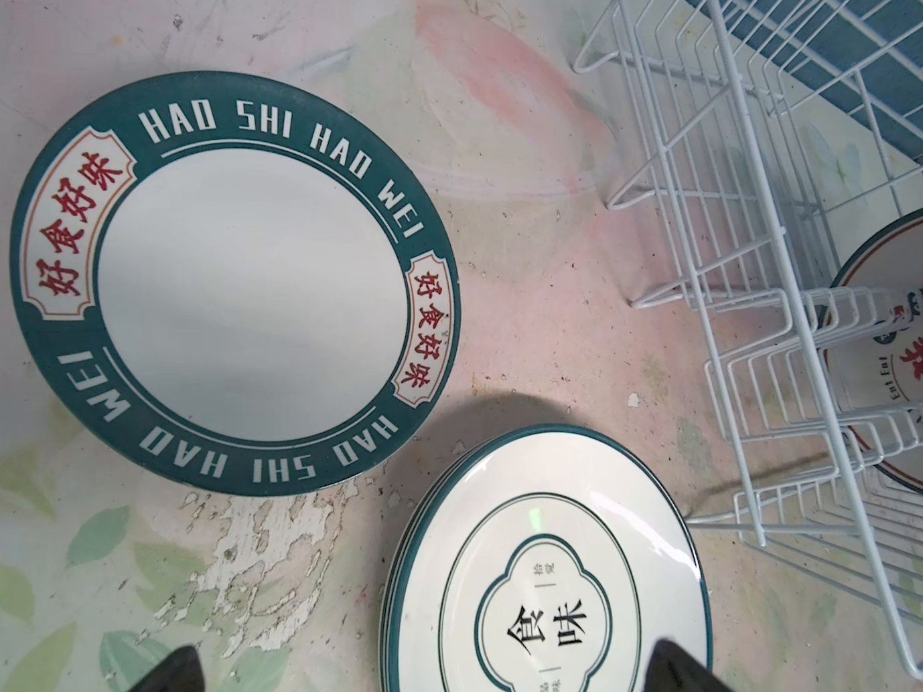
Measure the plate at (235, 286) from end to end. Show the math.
Real size ≈ 17.7 cm
Edge pixels: (131, 459), (336, 108)
Size in the image = √((336 − 131)² + (459 − 108)²) = 406 px
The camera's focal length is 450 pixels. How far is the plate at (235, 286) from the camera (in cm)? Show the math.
Depth = focal length × real size ÷ size in the image = 450 × 17.7 ÷ 406 = 19.6 cm
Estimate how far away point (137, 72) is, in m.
0.23
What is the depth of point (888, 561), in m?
0.41
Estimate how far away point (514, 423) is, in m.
0.28
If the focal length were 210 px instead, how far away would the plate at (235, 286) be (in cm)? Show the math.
Depth = focal length × real size ÷ size in the image = 210 × 17.7 ÷ 406 = 9.2 cm
